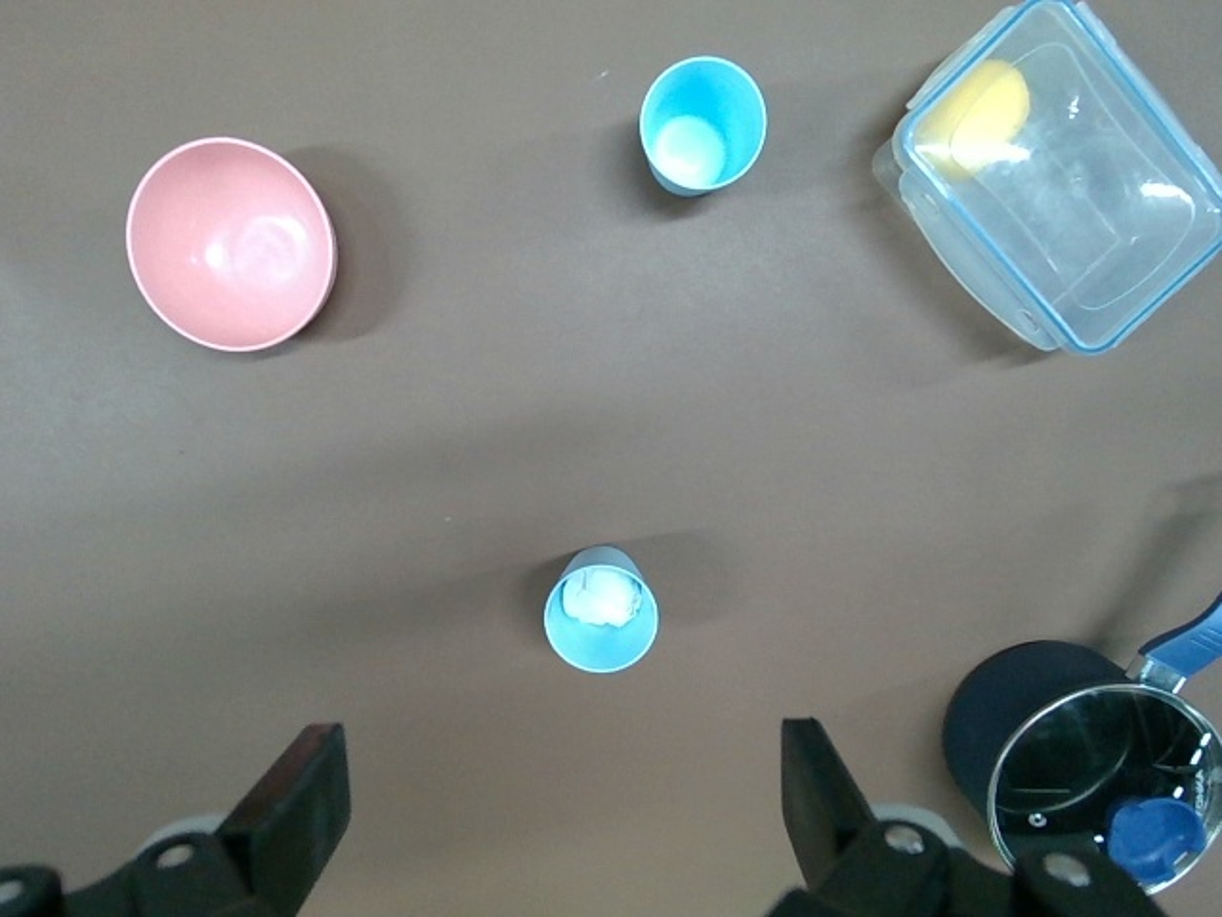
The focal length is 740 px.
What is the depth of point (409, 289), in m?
0.54
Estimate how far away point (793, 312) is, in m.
0.54
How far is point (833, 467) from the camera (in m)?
0.56
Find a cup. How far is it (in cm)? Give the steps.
Position in the image: (600, 612)
Edges: (559, 655), (640, 574)
Apparent span = sqrt((640 - 559)^2 + (655 - 574)^2) = 115 px
Physical span ≈ 8.2 cm
Depth = focal length * physical span / apparent span = 740 * 8.2 / 115 = 52.8 cm
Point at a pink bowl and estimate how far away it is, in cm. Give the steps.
Position in the image: (231, 237)
Edges: (160, 315), (300, 174)
Apparent span = sqrt((300 - 160)^2 + (315 - 174)^2) = 199 px
Physical span ≈ 13.7 cm
Depth = focal length * physical span / apparent span = 740 * 13.7 / 199 = 50.9 cm
